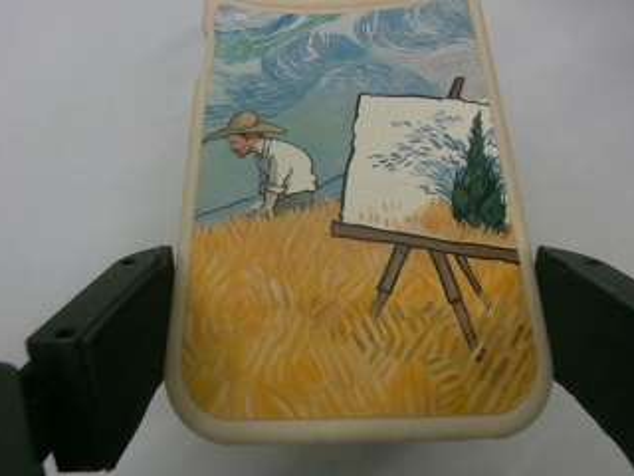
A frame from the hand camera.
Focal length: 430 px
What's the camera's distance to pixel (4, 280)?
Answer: 0.157 meters.
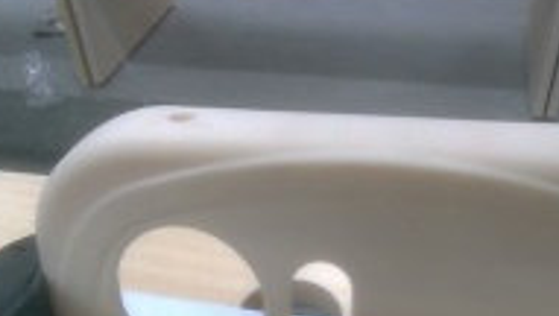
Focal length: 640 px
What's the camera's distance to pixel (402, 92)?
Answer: 1.748 meters.
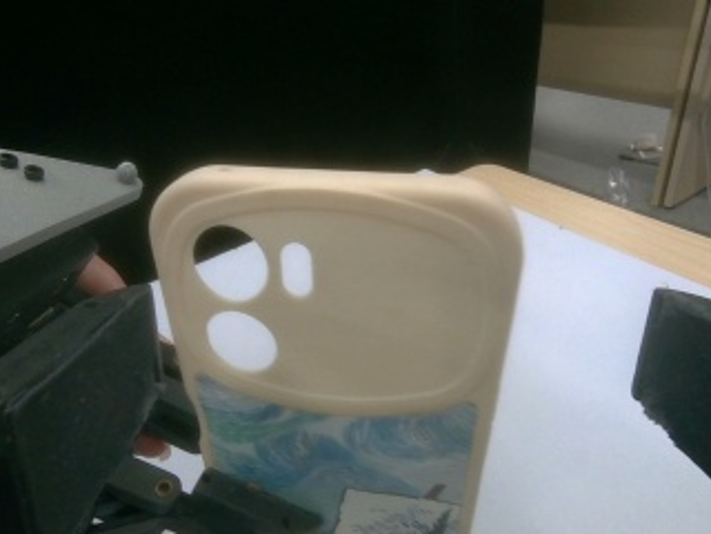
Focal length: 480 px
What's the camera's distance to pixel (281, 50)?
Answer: 1.018 meters.
